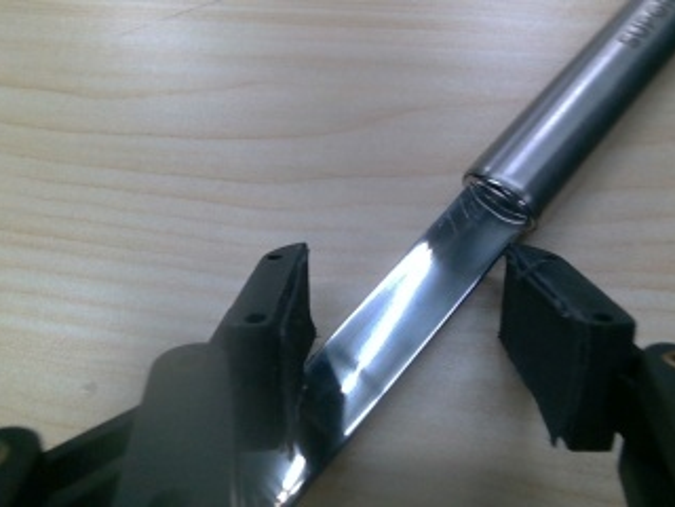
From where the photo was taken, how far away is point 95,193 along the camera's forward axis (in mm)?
131

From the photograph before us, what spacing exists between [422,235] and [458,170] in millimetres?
27

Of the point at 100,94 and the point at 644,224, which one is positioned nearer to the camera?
the point at 644,224

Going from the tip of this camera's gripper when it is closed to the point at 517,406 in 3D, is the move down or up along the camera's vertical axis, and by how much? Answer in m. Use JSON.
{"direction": "down", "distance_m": 0.025}

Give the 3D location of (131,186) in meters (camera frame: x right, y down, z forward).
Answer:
(-0.057, -0.018, 0.131)

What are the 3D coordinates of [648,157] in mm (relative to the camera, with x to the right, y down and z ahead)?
(83, -26, 116)

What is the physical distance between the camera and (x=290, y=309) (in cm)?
7.6

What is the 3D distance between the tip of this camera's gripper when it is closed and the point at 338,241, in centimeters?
2.0

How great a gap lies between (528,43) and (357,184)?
7.1 cm

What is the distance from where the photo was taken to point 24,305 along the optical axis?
120mm

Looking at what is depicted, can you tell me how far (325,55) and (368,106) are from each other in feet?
0.079

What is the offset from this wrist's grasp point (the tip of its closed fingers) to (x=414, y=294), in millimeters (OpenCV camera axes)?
(0, 0, -20)

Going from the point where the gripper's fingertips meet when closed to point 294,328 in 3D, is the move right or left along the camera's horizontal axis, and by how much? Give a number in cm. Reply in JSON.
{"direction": "left", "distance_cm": 2.3}

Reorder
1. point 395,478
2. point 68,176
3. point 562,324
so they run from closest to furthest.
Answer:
1. point 562,324
2. point 395,478
3. point 68,176

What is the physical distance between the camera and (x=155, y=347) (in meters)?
0.112

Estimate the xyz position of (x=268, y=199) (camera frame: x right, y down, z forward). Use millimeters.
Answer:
(-18, -14, 124)

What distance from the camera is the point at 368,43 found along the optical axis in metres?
0.142

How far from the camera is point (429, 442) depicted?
0.317 ft

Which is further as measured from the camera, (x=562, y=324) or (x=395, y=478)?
(x=395, y=478)

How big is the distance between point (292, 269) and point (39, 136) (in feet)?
0.346

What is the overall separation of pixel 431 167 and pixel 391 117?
0.067 feet

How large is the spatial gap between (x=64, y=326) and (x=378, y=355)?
81mm

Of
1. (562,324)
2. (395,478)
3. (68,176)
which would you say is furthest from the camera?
(68,176)

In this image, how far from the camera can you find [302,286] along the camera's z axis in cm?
8.7

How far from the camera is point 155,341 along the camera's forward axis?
113 mm

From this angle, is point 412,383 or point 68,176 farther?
point 68,176

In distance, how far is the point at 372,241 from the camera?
11.6 cm
